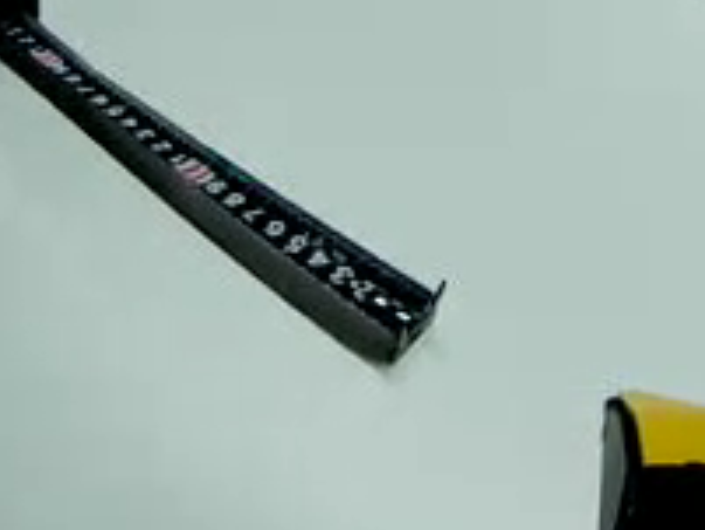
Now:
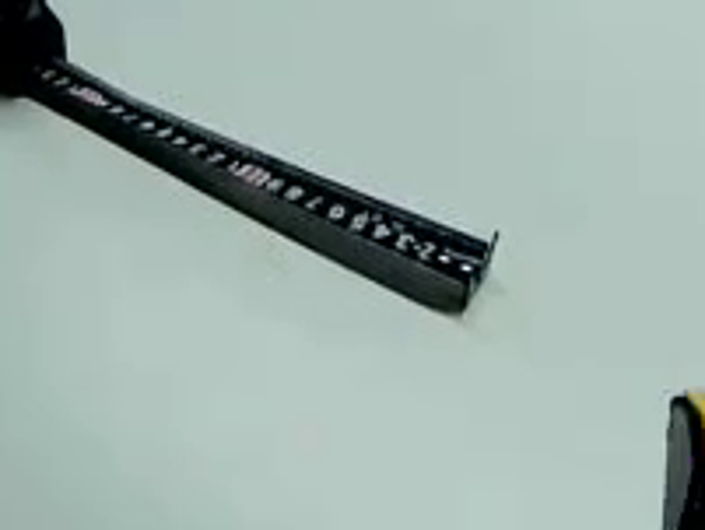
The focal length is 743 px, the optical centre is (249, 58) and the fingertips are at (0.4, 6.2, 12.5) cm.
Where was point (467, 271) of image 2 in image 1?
[402, 320]
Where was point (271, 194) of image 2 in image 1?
[211, 197]
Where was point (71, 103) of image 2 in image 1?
[30, 65]
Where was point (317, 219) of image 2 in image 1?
[252, 233]
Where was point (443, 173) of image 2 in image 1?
[404, 204]
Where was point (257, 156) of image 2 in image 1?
[205, 151]
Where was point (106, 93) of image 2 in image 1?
[67, 59]
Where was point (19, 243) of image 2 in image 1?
out of view
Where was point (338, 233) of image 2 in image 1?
[271, 253]
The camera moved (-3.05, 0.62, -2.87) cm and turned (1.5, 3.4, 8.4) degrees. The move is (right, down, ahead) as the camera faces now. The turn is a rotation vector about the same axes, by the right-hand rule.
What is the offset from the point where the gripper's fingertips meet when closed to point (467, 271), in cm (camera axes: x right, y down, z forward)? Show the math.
In image 1: (402, 320)
Lens distortion: large, but it mostly cancels out here
Without the rotation = (402, 320) rotated by (-1.5, -3.4, -8.4) degrees = (396, 317)
Shift in x = 396 - 467 = -71 px
Pixels from centre = 396 - 249 = 147 px
Depth = (focal length * move right - pixels from centre * move ahead) / shift = (743 * (-3.05) - 147 * (-2.87)) / (-71) = (-2266.15 - (-421.89)) / (-71) = -1844.26 / (-71) = 26.0 cm
Right of the camera: about 8.1 cm
Down from the camera: about 8.0 cm
Offset = (right, down, depth) - fingertips = (8.1, 8.0, 26.0) - (0.4, 6.2, 12.5) = (7.7, 1.8, 13.5) cm
Would closing now pinch that exact spot? no
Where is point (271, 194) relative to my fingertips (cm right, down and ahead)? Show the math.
In image 1: (211, 197)
Lens distortion: small
Without the rotation = (211, 197) rotated by (-1.5, -3.4, -8.4) degrees = (189, 225)
Shift in x = 189 - 271 = -82 px
Pixels from centre = 189 - 249 = -60 px
Depth = (focal length * move right - pixels from centre * move ahead) / shift = (743 * (-3.05) - (-60) * (-2.87)) / (-82) = (-2266.15 - 172.2) / (-82) = -2438.35 / (-82) = 29.7 cm
Right of the camera = (x - centre x) * depth / focal length = (271 - 249) * 29.7 / 743 = 0.9 cm
Down from the camera = (y - centre y) * depth / focal length = (194 - 58) * 29.7 / 743 = 5.4 cm
Offset = (right, down, depth) - fingertips = (0.9, 5.4, 29.7) - (0.4, 6.2, 12.5) = (0.5, -0.8, 17.2) cm
Would closing now pinch that exact spot? no
